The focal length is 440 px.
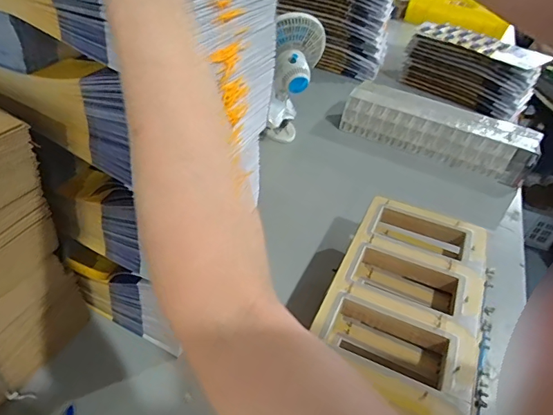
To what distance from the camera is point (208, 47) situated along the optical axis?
1.469 ft

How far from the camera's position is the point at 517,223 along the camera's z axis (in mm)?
1070

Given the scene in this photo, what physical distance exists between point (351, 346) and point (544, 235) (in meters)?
1.945

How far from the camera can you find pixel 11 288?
481 mm

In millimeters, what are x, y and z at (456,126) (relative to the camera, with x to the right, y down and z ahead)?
(475, -214, 1202)

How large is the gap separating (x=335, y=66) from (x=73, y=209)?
1312 millimetres

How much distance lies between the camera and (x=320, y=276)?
833mm

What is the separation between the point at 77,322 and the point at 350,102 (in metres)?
0.944

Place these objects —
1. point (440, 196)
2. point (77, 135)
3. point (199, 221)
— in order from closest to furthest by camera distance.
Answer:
point (199, 221) → point (77, 135) → point (440, 196)

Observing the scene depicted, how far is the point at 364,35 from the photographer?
1599 mm

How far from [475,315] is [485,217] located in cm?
59.3

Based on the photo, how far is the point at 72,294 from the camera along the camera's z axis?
60.4cm

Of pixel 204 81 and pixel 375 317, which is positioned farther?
pixel 375 317

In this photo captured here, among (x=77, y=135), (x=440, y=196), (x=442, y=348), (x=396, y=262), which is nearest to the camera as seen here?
(x=77, y=135)

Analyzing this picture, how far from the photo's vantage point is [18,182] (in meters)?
0.424

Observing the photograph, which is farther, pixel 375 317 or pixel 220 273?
pixel 375 317

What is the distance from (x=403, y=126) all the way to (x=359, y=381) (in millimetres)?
1083

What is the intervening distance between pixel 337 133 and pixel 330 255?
0.554 meters

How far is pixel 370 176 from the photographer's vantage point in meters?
1.245

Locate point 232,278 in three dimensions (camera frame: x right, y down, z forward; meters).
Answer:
(-0.027, 0.044, 0.269)

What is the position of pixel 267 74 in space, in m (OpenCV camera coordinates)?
(-0.013, -0.180, 0.591)

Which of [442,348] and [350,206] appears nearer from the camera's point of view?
[442,348]

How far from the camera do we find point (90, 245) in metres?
0.612
